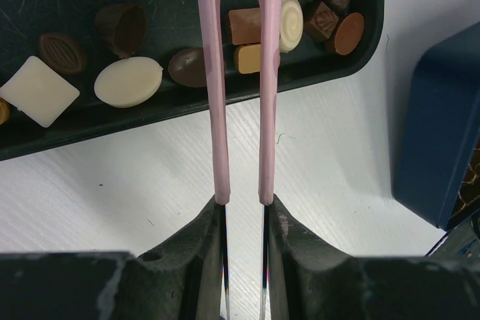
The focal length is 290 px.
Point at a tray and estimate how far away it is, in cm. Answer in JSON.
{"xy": [459, 166], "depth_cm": 24.9}
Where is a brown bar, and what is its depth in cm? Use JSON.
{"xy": [243, 18], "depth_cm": 18.6}
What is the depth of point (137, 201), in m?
0.208
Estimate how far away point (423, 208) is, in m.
0.304
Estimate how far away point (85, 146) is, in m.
0.183
